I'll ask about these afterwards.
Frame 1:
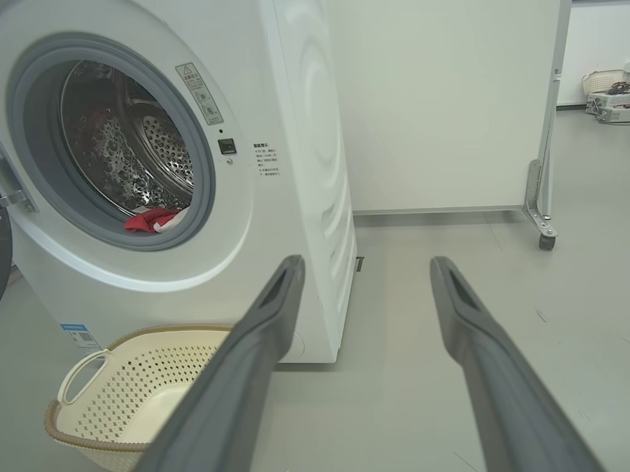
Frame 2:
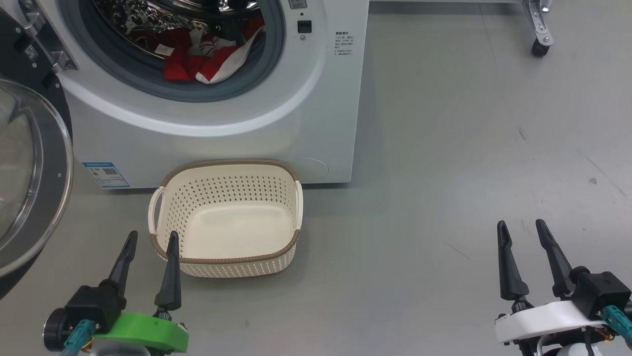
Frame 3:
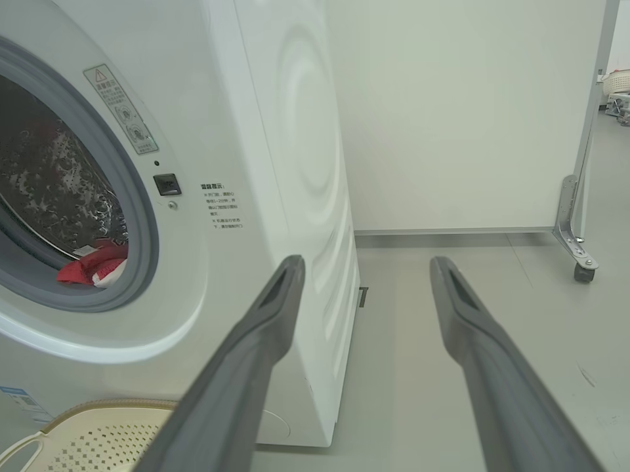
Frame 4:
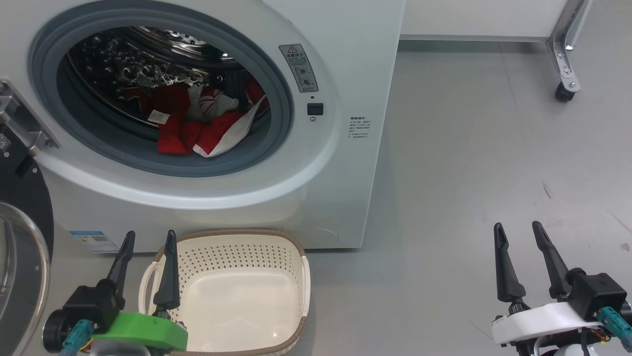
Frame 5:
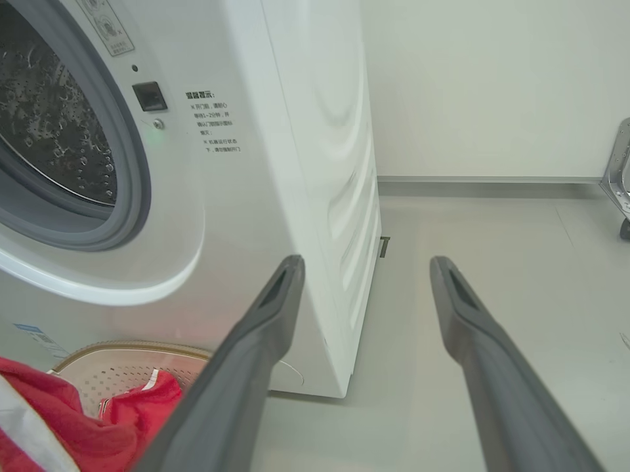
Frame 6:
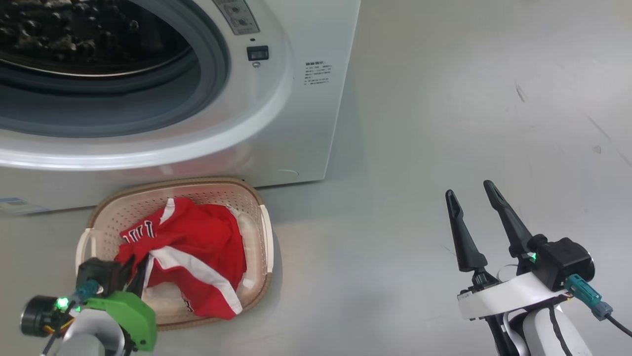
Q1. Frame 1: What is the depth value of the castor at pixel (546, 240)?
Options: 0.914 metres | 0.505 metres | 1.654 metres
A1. 0.914 metres

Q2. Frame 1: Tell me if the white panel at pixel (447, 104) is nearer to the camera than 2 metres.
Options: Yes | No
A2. Yes

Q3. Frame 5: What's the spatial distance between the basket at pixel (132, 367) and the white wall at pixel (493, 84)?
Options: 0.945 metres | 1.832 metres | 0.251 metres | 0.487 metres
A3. 0.945 metres

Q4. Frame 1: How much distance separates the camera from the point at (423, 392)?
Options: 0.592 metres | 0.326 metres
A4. 0.592 metres

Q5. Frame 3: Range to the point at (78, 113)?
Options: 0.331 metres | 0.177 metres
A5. 0.331 metres

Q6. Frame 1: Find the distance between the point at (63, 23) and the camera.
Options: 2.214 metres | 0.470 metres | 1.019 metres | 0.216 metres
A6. 0.470 metres

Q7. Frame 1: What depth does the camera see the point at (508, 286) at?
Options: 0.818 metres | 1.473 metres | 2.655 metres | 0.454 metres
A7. 0.818 metres

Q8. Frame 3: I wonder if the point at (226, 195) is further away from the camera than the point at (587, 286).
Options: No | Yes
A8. No

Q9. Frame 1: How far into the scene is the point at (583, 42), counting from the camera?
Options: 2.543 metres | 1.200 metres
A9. 2.543 metres

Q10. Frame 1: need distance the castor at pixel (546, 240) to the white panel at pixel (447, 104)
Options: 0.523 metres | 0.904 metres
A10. 0.523 metres

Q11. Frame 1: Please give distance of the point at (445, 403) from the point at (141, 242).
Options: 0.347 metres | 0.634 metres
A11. 0.634 metres

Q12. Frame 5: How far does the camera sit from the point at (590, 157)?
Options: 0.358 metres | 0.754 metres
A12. 0.754 metres

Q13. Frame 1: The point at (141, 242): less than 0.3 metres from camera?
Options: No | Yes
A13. No

